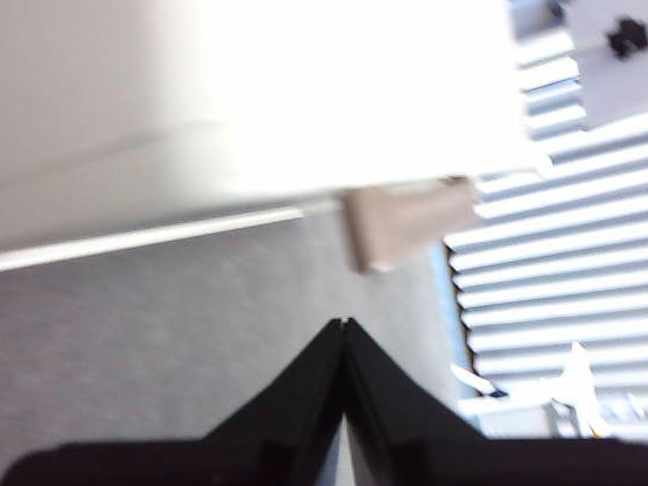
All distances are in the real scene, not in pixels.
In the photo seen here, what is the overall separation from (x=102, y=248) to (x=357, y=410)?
0.239m

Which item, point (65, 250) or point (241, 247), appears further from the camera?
point (241, 247)

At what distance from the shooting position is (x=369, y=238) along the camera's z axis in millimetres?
152

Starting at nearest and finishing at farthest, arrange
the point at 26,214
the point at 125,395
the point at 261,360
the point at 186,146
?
1. the point at 186,146
2. the point at 26,214
3. the point at 125,395
4. the point at 261,360

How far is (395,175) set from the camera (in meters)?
0.161

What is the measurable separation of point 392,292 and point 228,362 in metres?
0.298

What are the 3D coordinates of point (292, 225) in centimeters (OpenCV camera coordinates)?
(-2.7, -1.5, 47.0)

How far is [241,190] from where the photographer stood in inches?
4.27

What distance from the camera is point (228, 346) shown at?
37.7cm

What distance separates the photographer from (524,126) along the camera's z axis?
285mm

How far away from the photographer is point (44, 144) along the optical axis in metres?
0.117

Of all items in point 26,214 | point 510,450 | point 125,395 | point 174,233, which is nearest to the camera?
point 510,450

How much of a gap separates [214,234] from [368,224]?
24.6cm

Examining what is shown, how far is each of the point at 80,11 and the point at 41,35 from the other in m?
0.012

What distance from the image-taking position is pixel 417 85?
0.170 meters

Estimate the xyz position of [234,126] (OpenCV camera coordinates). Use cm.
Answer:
(-1.8, -2.3, 10.5)

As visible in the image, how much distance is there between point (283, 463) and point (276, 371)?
36.1 cm

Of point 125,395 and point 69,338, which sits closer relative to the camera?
point 69,338

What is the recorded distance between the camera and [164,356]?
32.8 centimetres

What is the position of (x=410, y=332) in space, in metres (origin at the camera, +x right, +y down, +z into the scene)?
(0.106, 0.111, 0.656)

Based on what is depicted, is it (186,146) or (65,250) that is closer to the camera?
(186,146)

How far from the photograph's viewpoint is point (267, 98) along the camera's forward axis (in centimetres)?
11.2

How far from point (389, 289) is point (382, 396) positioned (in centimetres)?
53.8
